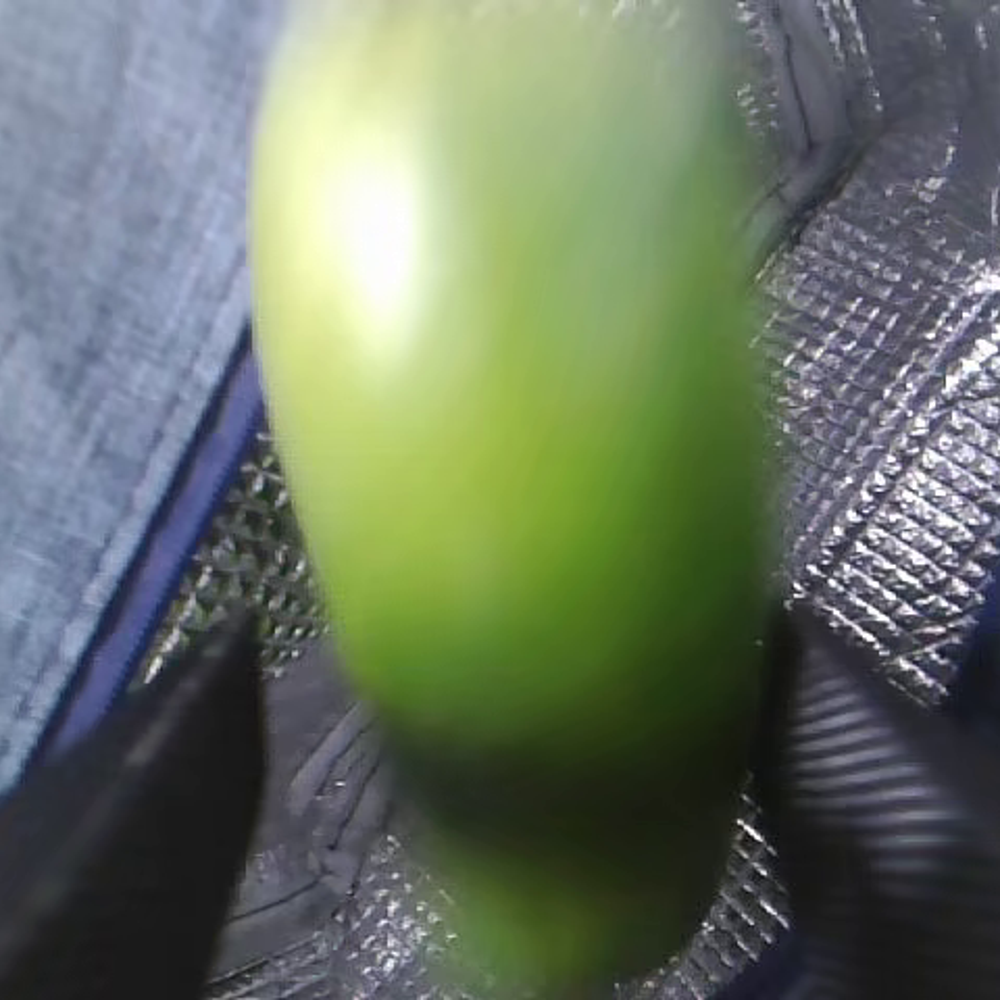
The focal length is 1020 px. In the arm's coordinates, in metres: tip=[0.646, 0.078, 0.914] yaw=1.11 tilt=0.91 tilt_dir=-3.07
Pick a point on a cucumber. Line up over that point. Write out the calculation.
Cucumber: at (515, 459)
Spot straight below the gripper: (507, 676)
Gap right in the picture ≈ 0.023 m
Gap up in the picture ≈ 0.012 m
Picture right, in the arm's axes = (cos(yaw), sin(yaw)) = (cos(1.11), sin(1.11)) = (0.445, 0.896)
Picture up, in the arm's axes = (-sin(yaw), cos(yaw)) = (-0.896, 0.445)
Move = gap right × picture right + gap up × picture up = 0.023 × (0.445, 0.896) + 0.012 × (-0.896, 0.445) = (-0.001, 0.026) m
New position = tip + move = (0.646, 0.078) + (-0.001, 0.026) = (0.645, 0.104) m
Distance to move = √((-0.001)² + 0.026²) = 0.026 m
Lined up before moving (within 0.02 m)? 0.026 ≥ 0.02, so no
